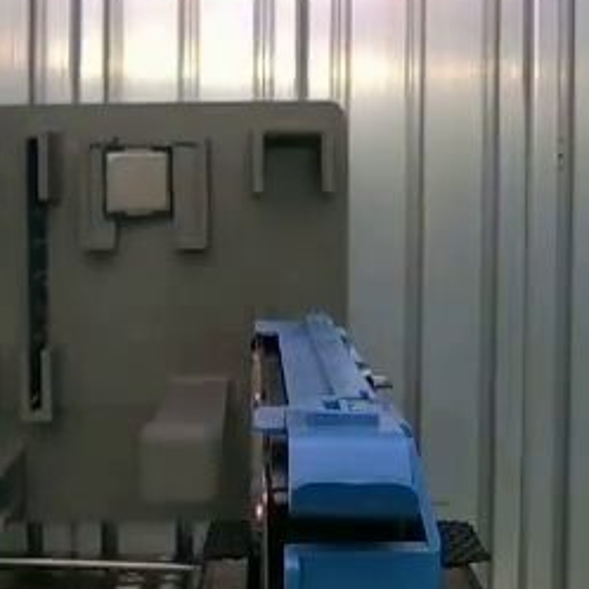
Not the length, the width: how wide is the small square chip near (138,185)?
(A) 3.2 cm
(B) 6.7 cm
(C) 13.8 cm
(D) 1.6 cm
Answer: (A)
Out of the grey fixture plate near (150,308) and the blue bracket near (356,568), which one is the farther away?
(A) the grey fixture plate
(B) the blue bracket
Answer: (A)
